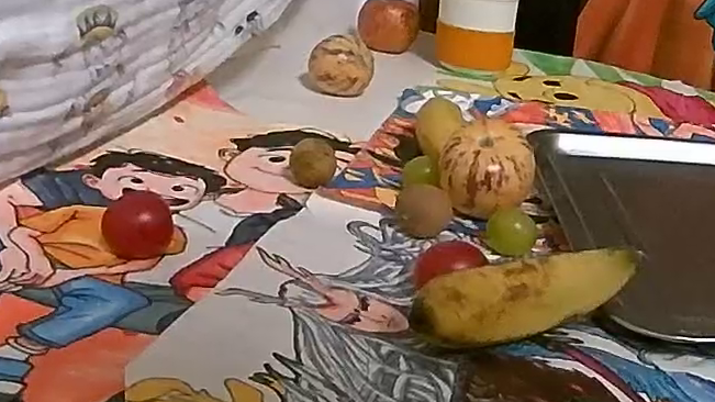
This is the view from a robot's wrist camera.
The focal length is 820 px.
Operator: For someone opposite the camera, to bring the banana at <490, 305> closer to the red tomato at <135, 225>, should I say move it to your left or right?
1) left
2) right
Robot: 2)
Operator: A mislabeled point sits on the red tomato at <135, 225> although it was supposed to mark the banana at <490, 305>. Is the mistake an offset to the right or left?
1) right
2) left
Robot: 2)
